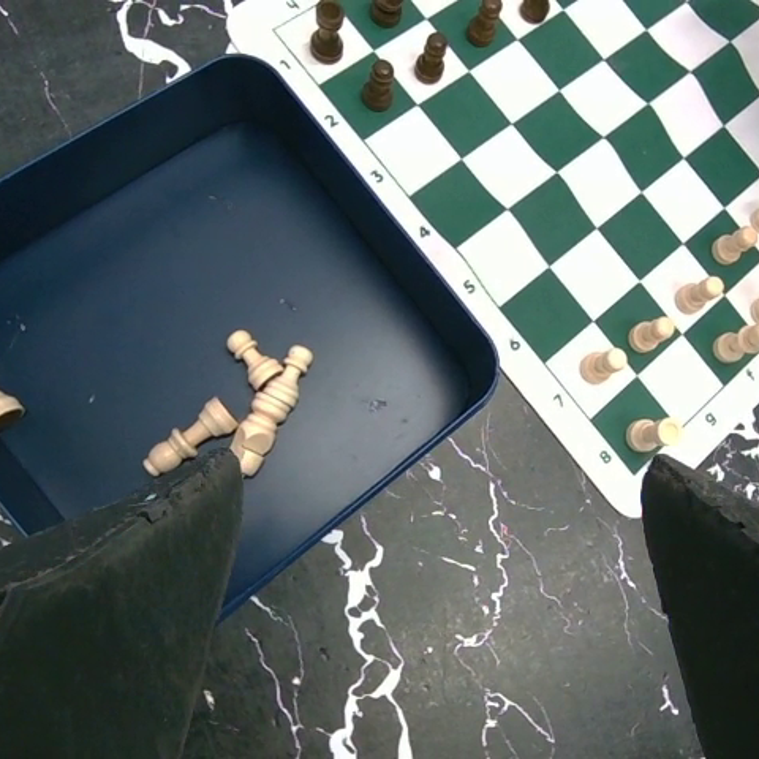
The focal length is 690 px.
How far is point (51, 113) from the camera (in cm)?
31.9
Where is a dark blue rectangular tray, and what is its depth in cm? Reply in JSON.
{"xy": [195, 225], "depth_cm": 32.3}
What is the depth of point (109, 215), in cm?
31.5
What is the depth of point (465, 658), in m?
0.32
